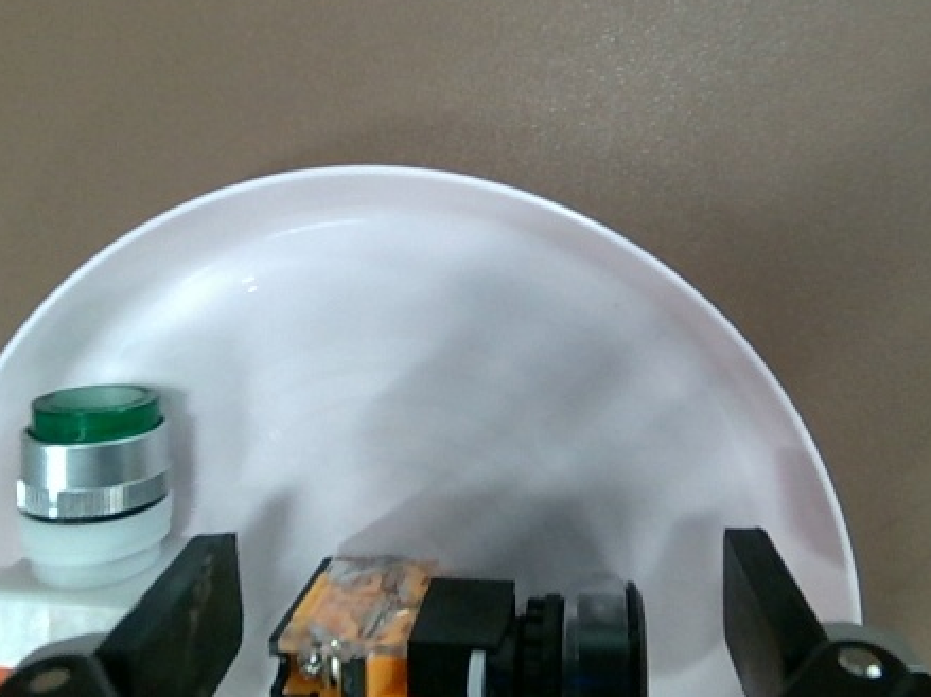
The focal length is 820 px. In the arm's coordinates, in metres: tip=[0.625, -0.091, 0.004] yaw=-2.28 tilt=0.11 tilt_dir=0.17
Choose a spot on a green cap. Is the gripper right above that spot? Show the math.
Green cap: at (85, 414)
Going straight down, the gripper lands at: (488, 524)
Offset right in the image ≈ -0.074 m
Offset up in the image ≈ 0.028 m
Image right, in the arm's axes = (cos(yaw), sin(yaw)) = (cos(-2.28), sin(-2.28)) = (-0.651, -0.759)
Image up, in the arm's axes = (-sin(yaw), cos(yaw)) = (0.759, -0.651)
Move = offset right * image right + offset up * image up = -0.074 * (-0.651, -0.759) + 0.028 * (0.759, -0.651) = (0.069, 0.038) m
Target = tip + move = (0.625, -0.091) + (0.069, 0.038) = (0.694, -0.053) m
Distance to move = sqrt(0.069^2 + 0.038^2) = 0.079 m
Lined up (within 0.02 m)? 0.079 >= 0.02, so no
